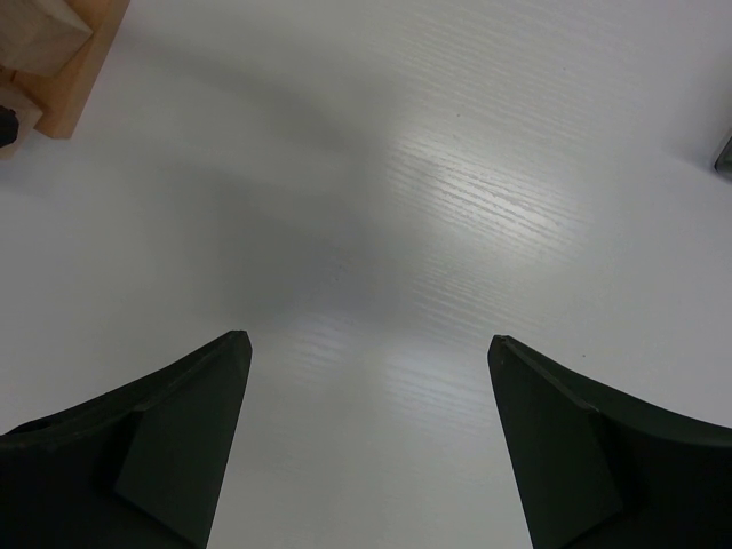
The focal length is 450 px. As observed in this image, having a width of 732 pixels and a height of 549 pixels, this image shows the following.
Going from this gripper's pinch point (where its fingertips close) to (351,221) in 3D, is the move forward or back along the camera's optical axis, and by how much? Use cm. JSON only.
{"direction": "forward", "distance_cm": 8.7}

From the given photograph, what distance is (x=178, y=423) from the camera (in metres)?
0.097

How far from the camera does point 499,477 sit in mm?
282

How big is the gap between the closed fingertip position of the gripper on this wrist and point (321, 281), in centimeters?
10.2

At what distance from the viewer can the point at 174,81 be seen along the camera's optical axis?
21.6 centimetres

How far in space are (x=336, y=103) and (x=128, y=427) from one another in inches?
7.22

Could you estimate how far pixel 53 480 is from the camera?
59mm

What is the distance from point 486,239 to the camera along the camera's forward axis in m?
0.240

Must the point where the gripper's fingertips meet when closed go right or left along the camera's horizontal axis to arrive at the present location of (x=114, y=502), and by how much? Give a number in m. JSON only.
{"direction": "left", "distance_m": 0.040}

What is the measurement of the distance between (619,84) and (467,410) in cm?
19.2

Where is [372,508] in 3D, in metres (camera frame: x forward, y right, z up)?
(0.288, -0.001, -0.147)

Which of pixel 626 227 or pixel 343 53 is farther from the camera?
pixel 626 227

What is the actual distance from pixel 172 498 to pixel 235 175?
171mm

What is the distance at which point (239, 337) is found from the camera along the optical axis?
142 millimetres

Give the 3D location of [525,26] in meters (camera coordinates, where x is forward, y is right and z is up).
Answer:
(0.211, 0.072, 0.120)

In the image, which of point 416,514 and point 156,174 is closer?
point 156,174

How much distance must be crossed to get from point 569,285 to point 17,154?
29.5cm

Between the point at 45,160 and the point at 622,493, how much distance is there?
0.903 ft

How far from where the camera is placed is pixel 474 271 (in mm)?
244

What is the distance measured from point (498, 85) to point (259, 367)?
0.197 m

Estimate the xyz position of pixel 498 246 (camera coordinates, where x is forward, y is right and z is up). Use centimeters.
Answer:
(24.1, 6.6, 1.8)

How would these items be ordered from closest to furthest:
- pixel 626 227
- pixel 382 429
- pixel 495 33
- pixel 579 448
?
pixel 579 448
pixel 495 33
pixel 626 227
pixel 382 429

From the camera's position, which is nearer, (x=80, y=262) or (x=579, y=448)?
(x=579, y=448)

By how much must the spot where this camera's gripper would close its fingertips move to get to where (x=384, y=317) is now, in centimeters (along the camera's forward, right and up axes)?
(10.2, 0.9, 0.1)

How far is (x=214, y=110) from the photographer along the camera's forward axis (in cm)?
22.0

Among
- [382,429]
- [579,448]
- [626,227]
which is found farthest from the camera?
[382,429]

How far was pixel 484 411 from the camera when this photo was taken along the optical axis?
269mm
